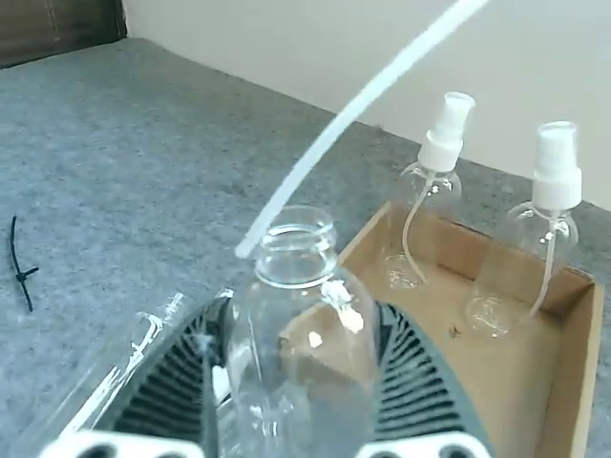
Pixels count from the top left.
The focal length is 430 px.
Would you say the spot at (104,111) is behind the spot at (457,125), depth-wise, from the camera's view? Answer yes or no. yes
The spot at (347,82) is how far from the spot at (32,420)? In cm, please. Estimated: 42.3 cm.
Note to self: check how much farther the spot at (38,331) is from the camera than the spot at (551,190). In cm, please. 4.8 cm farther.
